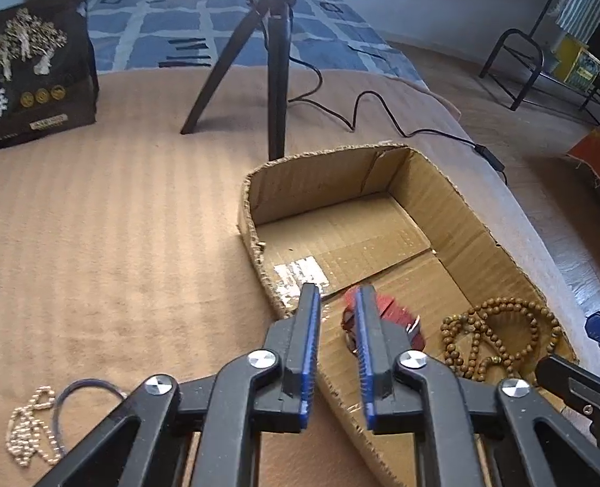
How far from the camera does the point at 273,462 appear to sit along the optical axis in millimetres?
179

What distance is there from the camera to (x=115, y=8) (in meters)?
0.52

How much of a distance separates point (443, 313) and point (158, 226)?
9.71 inches

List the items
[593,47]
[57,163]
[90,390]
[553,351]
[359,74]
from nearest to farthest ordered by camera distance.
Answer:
1. [90,390]
2. [553,351]
3. [57,163]
4. [359,74]
5. [593,47]

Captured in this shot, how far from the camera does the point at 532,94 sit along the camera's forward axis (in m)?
1.63

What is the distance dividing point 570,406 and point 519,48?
2.12m

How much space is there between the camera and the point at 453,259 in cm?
27.7

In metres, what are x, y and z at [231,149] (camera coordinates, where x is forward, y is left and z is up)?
(0.328, 0.071, 0.094)

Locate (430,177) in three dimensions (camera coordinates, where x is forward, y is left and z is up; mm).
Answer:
(278, -116, 58)

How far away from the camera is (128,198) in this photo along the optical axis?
0.27 meters

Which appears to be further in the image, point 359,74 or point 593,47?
point 593,47

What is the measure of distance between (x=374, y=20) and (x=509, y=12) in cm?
91.7

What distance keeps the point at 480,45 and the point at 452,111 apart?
1666mm

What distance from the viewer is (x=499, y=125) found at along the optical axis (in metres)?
1.21

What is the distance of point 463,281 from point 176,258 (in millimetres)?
241

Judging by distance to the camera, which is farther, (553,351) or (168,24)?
(168,24)

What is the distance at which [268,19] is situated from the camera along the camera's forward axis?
0.23 meters

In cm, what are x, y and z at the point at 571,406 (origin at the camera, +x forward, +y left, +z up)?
(9.9, -11.6, -7.8)

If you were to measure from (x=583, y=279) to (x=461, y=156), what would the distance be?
82.2 centimetres

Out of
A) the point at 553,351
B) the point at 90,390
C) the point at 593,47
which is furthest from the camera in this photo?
the point at 593,47

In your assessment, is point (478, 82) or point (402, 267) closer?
point (402, 267)

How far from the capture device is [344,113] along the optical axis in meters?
0.40

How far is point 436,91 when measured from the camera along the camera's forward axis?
1252mm
